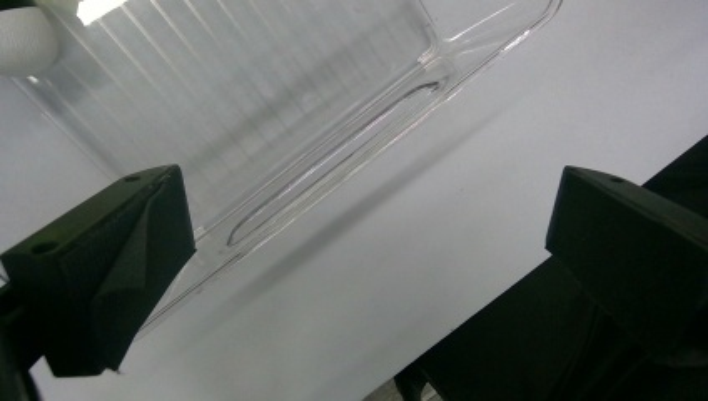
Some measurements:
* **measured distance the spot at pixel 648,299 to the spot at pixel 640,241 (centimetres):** 1.1
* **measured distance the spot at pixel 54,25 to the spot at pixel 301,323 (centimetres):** 16.3
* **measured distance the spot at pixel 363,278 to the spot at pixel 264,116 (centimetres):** 9.2
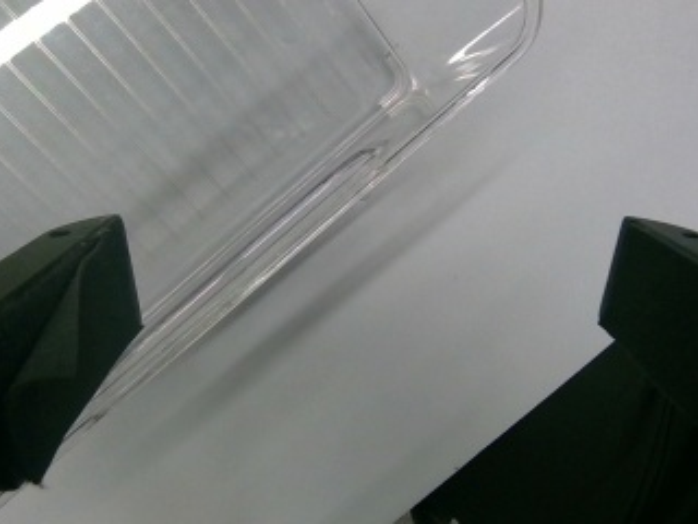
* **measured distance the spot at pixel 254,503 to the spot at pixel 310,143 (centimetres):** 13.3
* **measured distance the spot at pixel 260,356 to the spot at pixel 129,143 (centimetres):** 8.1
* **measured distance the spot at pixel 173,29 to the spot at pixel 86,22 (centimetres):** 2.4
